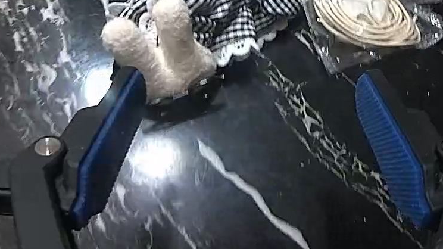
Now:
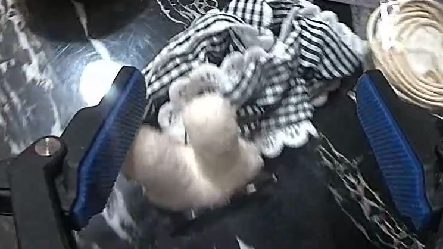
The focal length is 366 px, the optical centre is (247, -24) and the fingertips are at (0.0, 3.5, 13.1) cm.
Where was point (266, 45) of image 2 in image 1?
out of view
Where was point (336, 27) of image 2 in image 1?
out of view
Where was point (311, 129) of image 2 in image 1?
[253, 44]
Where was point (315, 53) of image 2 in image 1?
out of view
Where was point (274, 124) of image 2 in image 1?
[225, 39]
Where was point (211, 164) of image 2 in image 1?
[172, 51]
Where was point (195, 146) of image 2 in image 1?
[162, 39]
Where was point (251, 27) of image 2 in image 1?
out of view
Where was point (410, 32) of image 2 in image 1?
out of view
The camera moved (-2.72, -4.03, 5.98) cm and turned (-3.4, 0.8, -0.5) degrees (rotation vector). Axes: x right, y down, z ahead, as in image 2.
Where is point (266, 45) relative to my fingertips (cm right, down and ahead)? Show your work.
Match in image 1: out of view, so can't triangulate
Depth: about 14.4 cm
Right of the camera = (x - centre x) * depth / focal length = (266 - 247) * 14.4 / 366 = 0.7 cm
Down from the camera = (y - centre y) * depth / focal length = (45 - (-24)) * 14.4 / 366 = 2.7 cm
Offset = (right, down, depth) - fingertips = (0.7, 2.7, 14.4) - (0.0, 3.5, 13.1) = (0.7, -0.8, 1.3) cm
If I closed now, would that point be between the fingertips? maybe
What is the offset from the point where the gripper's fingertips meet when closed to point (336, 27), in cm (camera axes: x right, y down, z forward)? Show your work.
Match in image 1: out of view, so can't triangulate
Depth: about 17.6 cm
Right of the camera = (x - centre x) * depth / focal length = (336 - 247) * 17.6 / 366 = 4.3 cm
Down from the camera = (y - centre y) * depth / focal length = (27 - (-24)) * 17.6 / 366 = 2.5 cm
Offset = (right, down, depth) - fingertips = (4.3, 2.5, 17.6) - (0.0, 3.5, 13.1) = (4.3, -1.0, 4.5) cm
If I closed now, would that point be between the fingertips? no
